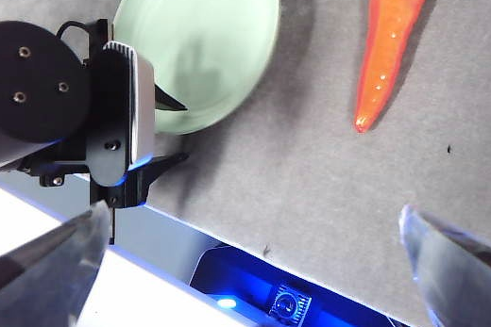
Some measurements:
how far should the hand go to the side and up or down to be in front of the plate at pixel (204, 24)
Use mm.
left: 54mm; up: 22mm

Distance the end effector must still advance to draw even with the plate at pixel (204, 24)? Use mm.
329mm

